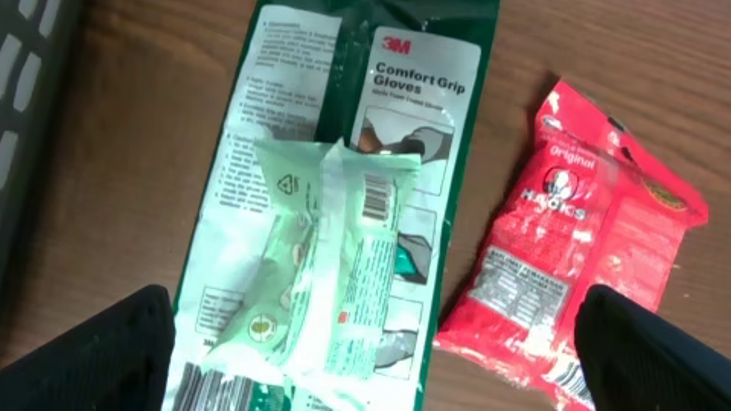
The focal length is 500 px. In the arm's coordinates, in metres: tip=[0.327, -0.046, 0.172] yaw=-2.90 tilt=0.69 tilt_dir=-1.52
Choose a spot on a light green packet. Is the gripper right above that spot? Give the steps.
Light green packet: pixel (300, 335)
Going straight down, the gripper lands at: (322, 276)
Error right in the picture ≈ -0.008 m
Error up in the picture ≈ -0.026 m
Picture right, in the arm's axes = (cos(yaw), sin(yaw)) = (cos(-2.90), sin(-2.90)) = (-0.971, -0.239)
Picture up, in the arm's axes = (-sin(yaw), cos(yaw)) = (0.239, -0.971)
Move = error right * picture right + error up * picture up = -0.008 * (-0.971, -0.239) + (-0.026) * (0.239, -0.971) = (0.002, 0.027) m
Target = tip + move = (0.327, -0.046) + (0.002, 0.027) = (0.329, -0.019) m
Distance to move = sqrt(0.002^2 + 0.027^2) = 0.027 m
Lined up (within 0.02 m)? 0.027 >= 0.02, so no
